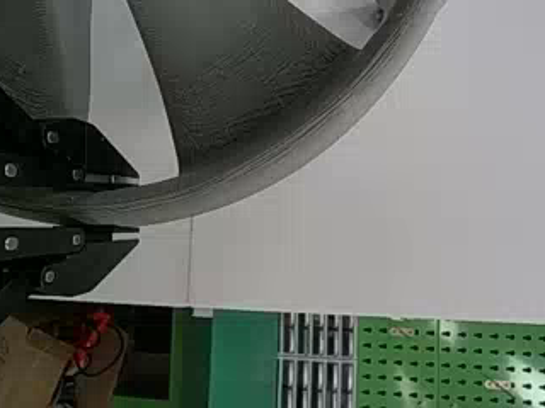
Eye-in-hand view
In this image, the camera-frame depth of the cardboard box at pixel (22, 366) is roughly 703 millimetres.
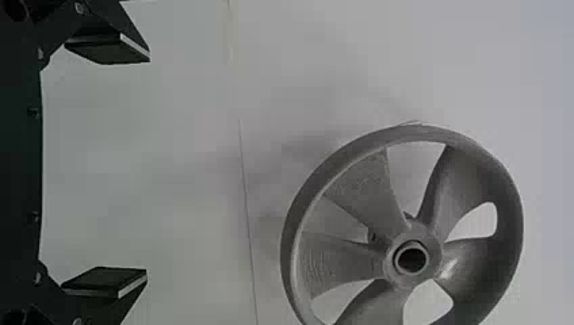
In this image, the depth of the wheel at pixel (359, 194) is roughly 317 millimetres.
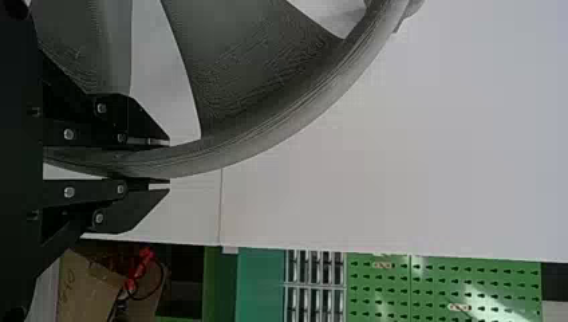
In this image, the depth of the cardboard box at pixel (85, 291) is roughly 691 millimetres.
